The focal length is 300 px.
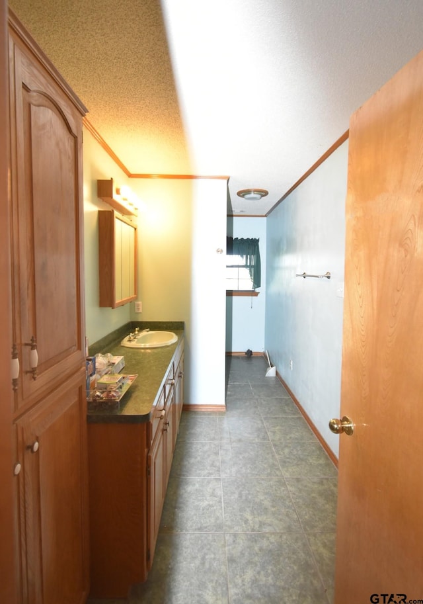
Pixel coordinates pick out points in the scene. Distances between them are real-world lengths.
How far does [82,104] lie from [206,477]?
2283mm

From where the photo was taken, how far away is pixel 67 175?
1.04 m

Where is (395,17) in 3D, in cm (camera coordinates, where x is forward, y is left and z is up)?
(113, -69, 107)

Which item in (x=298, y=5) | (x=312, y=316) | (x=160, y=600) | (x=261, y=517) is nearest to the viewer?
(x=298, y=5)

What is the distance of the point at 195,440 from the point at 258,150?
245cm

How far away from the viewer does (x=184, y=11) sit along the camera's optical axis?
111 centimetres

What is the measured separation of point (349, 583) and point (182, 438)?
1828 millimetres

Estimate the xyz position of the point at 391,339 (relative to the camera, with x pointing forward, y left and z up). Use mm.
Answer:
(759, -455, -93)

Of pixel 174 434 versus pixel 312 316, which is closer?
pixel 174 434

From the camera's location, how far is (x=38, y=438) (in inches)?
33.9

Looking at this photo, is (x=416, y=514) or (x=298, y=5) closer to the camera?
(x=416, y=514)

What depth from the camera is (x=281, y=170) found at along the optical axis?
2.83 metres

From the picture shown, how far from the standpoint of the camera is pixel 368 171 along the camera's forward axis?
0.89 metres

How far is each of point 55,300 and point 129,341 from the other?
1578 millimetres

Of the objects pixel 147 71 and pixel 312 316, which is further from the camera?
pixel 312 316

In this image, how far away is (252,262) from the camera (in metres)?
5.10

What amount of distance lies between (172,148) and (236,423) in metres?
2.50

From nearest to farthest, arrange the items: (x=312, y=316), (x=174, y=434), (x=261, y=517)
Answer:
(x=261, y=517), (x=174, y=434), (x=312, y=316)

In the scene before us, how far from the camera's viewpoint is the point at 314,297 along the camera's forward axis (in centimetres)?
276

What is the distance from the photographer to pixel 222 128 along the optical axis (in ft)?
6.53

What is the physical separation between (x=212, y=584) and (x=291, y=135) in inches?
104

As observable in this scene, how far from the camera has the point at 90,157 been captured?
6.72ft

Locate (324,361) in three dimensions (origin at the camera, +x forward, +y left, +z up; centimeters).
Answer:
(252, -94, -50)
